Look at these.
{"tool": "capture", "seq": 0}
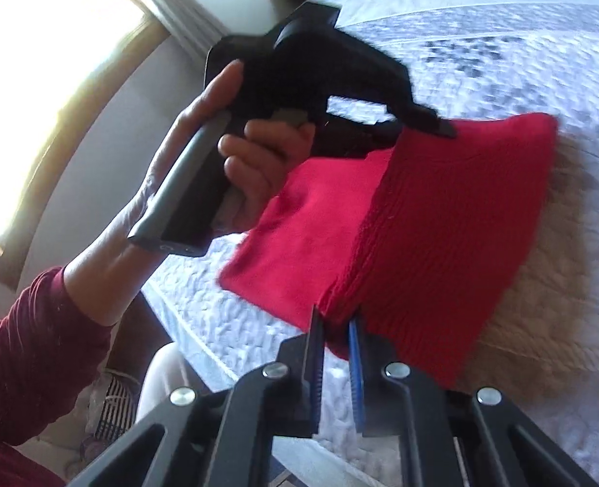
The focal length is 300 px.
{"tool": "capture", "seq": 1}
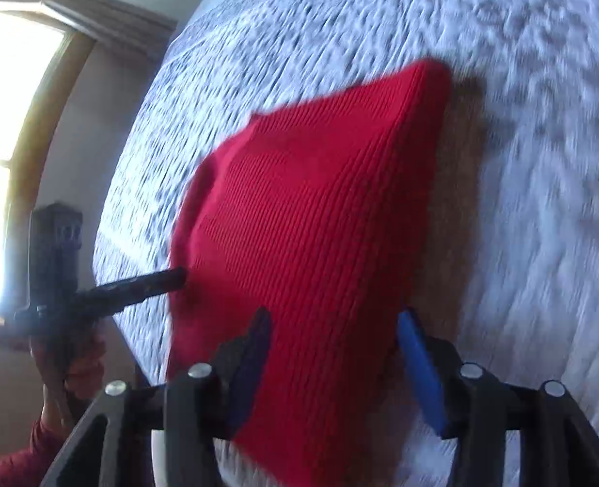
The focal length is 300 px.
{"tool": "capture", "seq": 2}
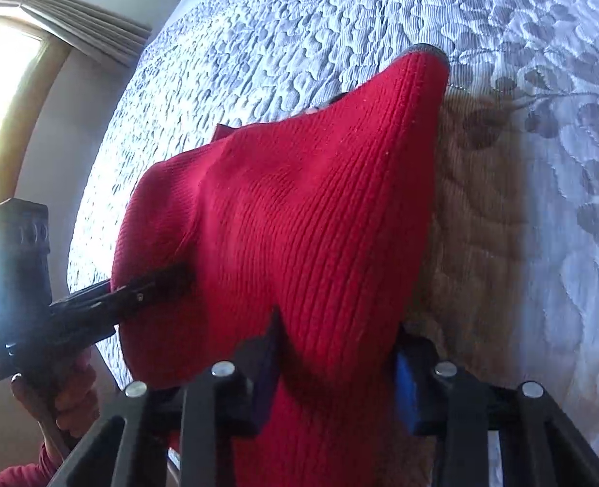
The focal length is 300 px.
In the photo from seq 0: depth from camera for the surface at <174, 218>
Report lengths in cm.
approx. 14.0 cm
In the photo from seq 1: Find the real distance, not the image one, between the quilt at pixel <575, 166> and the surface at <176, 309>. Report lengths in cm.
approx. 30.8 cm
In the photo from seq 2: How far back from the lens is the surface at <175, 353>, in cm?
approx. 18.5 cm
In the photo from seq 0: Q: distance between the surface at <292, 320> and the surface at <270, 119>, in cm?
approx. 19.1 cm
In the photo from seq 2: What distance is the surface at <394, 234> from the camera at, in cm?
approx. 10.2 cm
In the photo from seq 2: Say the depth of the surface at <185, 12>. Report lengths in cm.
approx. 60.5 cm
